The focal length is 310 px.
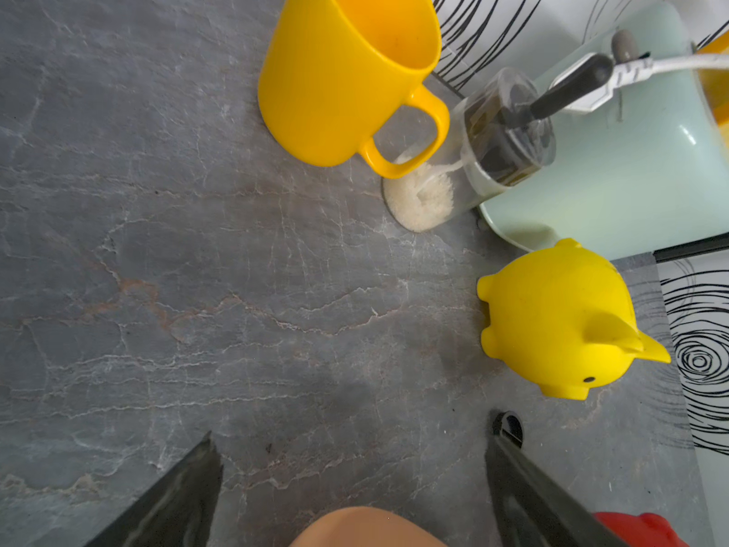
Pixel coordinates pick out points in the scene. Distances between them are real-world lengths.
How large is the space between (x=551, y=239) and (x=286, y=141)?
26.1 centimetres

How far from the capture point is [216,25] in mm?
209

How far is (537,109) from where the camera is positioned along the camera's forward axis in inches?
7.29

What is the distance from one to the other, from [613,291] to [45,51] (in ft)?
1.24

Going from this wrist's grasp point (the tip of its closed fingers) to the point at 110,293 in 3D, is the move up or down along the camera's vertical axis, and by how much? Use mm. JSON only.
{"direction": "up", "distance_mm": 42}

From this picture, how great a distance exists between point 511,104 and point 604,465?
0.41 meters

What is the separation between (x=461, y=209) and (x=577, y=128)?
10.0cm

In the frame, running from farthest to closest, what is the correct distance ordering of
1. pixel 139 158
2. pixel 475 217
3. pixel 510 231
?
pixel 475 217 > pixel 510 231 > pixel 139 158

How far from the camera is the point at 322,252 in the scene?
21.7 centimetres

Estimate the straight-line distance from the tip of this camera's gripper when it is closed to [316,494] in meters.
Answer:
0.11

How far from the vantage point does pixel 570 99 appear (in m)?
0.17

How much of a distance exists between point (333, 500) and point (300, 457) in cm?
3.4

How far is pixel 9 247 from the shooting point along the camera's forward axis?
0.13 metres

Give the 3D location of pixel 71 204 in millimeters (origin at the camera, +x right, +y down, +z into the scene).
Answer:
(-143, -31, 143)

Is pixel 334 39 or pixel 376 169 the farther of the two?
pixel 376 169

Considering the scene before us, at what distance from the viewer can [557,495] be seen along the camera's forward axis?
0.230 feet

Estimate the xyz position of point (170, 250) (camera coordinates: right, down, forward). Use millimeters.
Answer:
(-107, -11, 163)

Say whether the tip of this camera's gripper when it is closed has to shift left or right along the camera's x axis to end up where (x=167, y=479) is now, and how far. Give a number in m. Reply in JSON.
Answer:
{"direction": "left", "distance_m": 0.044}

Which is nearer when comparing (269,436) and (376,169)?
(269,436)

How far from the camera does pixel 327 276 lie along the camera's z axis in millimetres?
215

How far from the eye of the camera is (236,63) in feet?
0.69

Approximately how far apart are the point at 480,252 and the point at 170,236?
0.28m

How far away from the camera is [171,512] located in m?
0.07

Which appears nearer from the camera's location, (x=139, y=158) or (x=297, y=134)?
(x=139, y=158)

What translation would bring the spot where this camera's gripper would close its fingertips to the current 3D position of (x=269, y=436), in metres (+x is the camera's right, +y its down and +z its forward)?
(-0.050, 0.036, 0.077)

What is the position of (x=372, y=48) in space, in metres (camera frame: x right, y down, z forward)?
(0.003, -0.095, 0.139)

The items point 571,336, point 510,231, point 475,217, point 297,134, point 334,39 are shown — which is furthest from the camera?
point 475,217
